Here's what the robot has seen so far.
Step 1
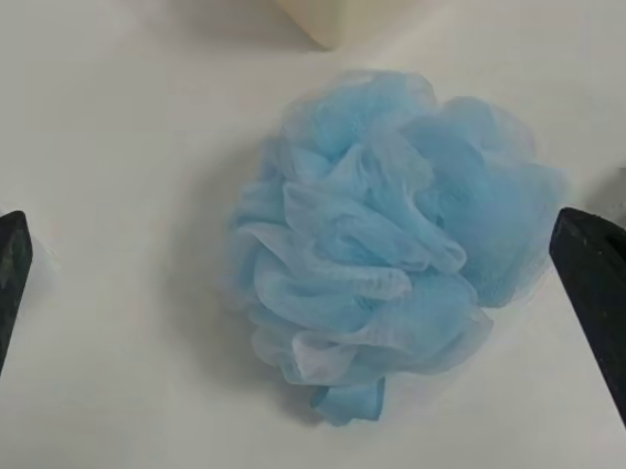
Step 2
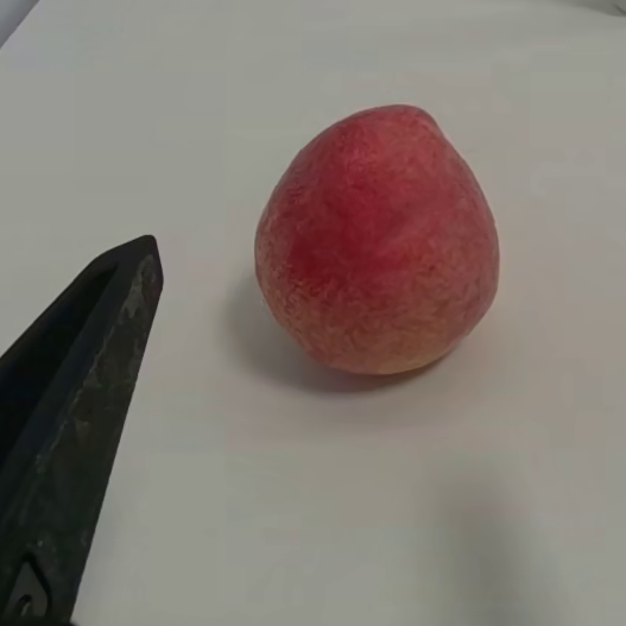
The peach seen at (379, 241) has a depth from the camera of 7.9 in.
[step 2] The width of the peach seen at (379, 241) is 2.8 in.
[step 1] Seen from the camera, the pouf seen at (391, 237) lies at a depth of 10.2 in.
